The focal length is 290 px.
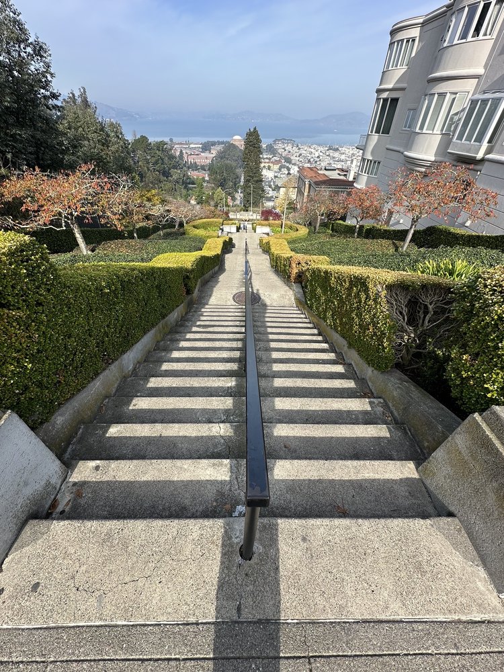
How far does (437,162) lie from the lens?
18.7 metres

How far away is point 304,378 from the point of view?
463 cm

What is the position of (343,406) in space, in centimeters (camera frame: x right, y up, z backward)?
(123, -95, -384)

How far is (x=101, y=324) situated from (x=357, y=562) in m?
3.78

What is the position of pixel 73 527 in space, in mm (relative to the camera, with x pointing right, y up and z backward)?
(-1323, -1418, -2127)

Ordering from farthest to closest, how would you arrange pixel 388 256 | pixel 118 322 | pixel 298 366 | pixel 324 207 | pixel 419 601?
1. pixel 324 207
2. pixel 388 256
3. pixel 298 366
4. pixel 118 322
5. pixel 419 601

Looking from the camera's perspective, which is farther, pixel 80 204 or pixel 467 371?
pixel 80 204

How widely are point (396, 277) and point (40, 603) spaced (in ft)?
17.0

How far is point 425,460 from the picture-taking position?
2947 millimetres

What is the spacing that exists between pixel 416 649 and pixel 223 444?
2039mm

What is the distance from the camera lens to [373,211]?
2180 centimetres

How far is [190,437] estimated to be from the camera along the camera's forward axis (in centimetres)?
318

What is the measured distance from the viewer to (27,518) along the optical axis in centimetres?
221

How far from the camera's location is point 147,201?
26500 mm

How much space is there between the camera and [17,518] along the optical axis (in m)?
2.13

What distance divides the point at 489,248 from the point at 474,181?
413 centimetres

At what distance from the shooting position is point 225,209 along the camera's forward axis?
261 feet

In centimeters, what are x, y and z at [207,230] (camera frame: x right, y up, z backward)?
(-477, 1130, -3062)

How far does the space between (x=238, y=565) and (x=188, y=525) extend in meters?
0.45

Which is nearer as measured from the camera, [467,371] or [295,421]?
[467,371]

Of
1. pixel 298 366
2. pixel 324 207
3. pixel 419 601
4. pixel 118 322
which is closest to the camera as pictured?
pixel 419 601

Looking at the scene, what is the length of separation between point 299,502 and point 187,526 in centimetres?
97

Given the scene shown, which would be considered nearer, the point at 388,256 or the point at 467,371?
the point at 467,371
